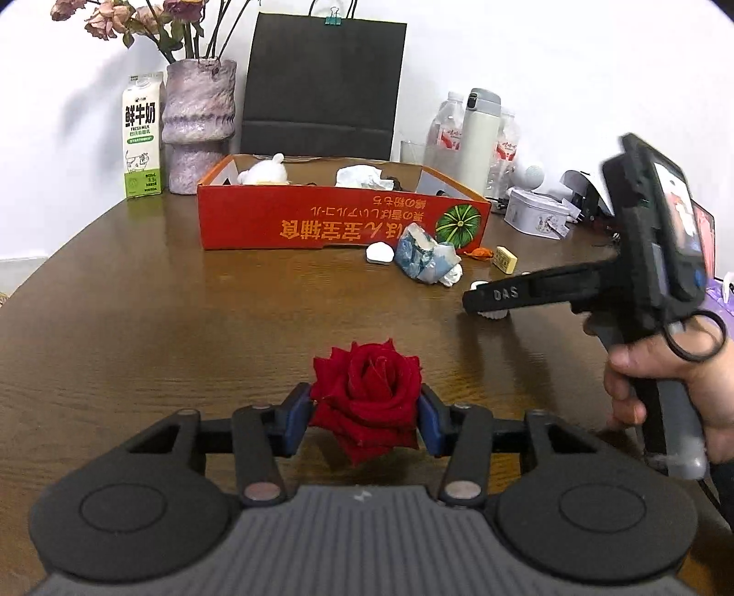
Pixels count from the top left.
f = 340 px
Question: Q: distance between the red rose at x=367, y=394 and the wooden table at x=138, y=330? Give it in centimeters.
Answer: 19 centimeters

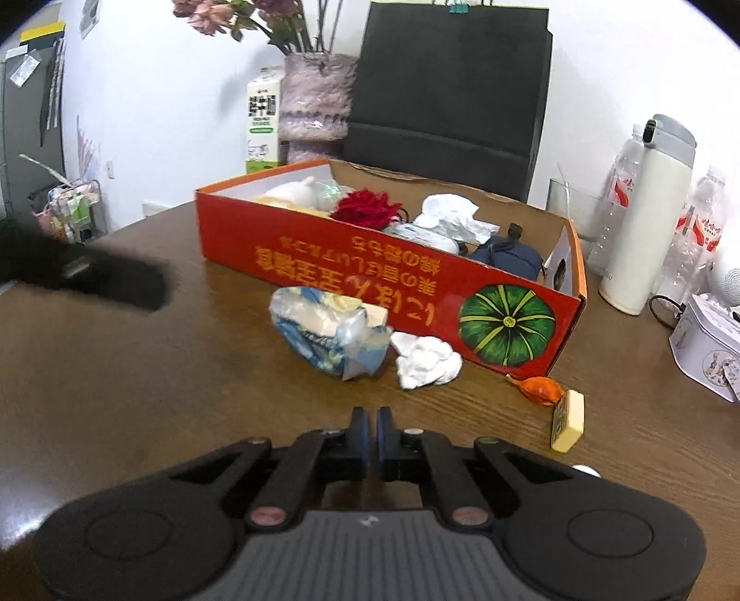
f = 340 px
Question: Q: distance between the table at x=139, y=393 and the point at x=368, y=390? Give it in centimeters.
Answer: 14 centimeters

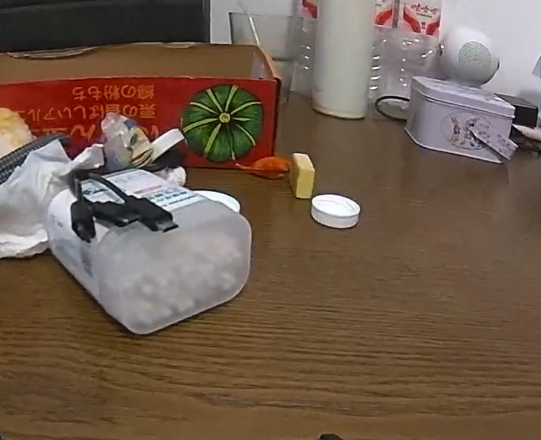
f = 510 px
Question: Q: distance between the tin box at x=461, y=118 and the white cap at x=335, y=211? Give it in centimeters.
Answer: 26 centimeters

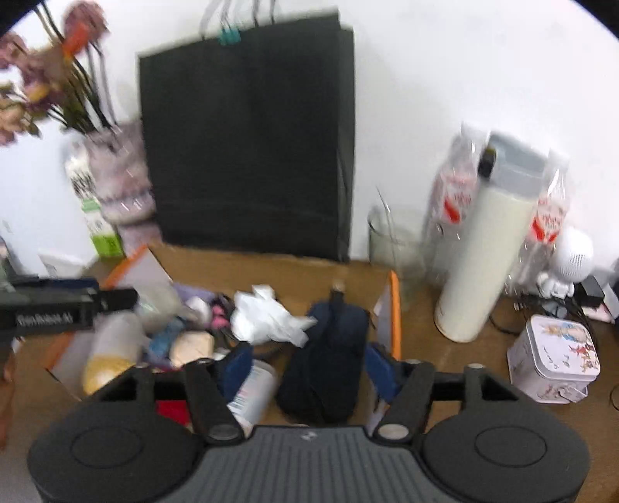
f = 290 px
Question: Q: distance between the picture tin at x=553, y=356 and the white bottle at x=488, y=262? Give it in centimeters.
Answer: 13 centimeters

